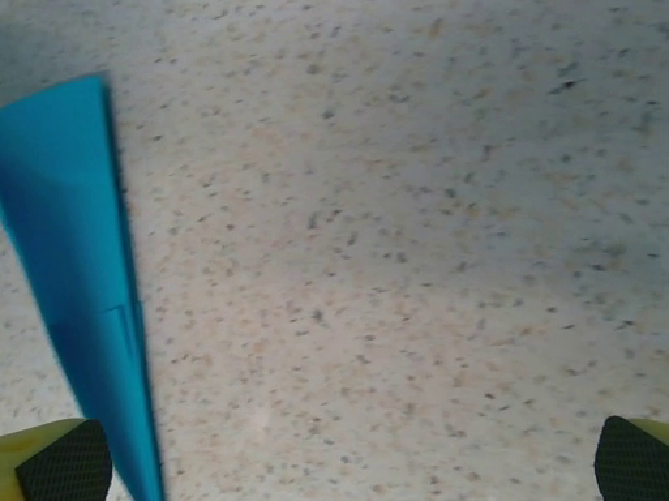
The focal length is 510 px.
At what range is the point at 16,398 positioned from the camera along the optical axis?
24.4cm

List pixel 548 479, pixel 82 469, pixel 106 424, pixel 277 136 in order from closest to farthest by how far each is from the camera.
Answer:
1. pixel 82 469
2. pixel 548 479
3. pixel 277 136
4. pixel 106 424

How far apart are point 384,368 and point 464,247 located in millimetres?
46

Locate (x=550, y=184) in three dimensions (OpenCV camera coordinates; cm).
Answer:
(6.0, -1.8, 14.0)

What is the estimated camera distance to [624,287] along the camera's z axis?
5.17 inches

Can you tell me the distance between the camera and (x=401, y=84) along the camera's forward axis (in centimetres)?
16.2

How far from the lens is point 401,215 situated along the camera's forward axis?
0.525 ft

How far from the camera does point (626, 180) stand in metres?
0.132

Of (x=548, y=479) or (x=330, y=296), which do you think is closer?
(x=548, y=479)

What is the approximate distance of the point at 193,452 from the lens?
0.636 feet

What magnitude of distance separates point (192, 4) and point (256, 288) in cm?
11.6

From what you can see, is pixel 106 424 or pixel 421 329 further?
pixel 106 424

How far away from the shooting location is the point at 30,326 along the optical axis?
24.1 centimetres

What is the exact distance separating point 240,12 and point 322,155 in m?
0.068

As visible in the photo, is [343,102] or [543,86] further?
[343,102]

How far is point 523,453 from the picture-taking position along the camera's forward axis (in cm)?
14.1

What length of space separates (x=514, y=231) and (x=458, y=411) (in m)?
0.055

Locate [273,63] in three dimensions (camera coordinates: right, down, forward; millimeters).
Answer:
(-22, -67, 184)

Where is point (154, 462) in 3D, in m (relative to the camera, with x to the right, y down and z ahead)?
(-0.070, 0.083, 0.200)

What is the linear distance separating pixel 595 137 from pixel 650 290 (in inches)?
1.68

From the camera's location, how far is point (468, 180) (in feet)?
0.495

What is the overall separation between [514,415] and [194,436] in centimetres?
11.9

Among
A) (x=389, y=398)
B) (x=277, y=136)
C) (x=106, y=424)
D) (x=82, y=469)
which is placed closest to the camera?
(x=82, y=469)
